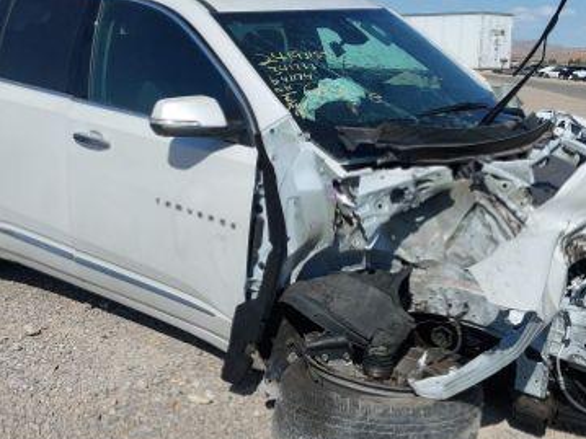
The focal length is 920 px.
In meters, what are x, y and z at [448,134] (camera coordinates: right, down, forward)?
(0.65, -0.36, 3.85)

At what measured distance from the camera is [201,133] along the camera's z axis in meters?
3.78

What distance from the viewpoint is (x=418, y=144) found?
12.3ft

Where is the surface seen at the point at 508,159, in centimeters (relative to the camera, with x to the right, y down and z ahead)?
(93, -26, 395)

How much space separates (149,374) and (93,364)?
0.32 m

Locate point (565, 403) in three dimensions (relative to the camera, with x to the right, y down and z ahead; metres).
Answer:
(1.14, 0.77, 3.86)

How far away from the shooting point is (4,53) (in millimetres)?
5090

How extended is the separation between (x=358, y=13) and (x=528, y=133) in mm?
1460

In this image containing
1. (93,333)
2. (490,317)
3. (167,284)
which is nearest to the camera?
(490,317)

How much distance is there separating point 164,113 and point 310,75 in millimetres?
864

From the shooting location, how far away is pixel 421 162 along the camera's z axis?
3753mm

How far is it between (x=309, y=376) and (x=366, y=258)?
0.54m

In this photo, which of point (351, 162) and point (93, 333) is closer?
point (351, 162)

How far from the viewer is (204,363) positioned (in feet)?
15.3

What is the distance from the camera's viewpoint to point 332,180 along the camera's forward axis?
3733 mm

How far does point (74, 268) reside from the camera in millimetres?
4743

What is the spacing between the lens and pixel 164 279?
426cm

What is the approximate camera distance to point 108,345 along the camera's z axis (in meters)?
4.87

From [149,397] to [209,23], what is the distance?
1740 mm

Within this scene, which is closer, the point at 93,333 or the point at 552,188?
the point at 552,188

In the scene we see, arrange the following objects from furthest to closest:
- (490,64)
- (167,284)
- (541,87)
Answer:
(541,87) → (490,64) → (167,284)

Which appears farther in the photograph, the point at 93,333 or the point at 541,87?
the point at 541,87

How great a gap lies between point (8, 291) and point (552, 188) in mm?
3423
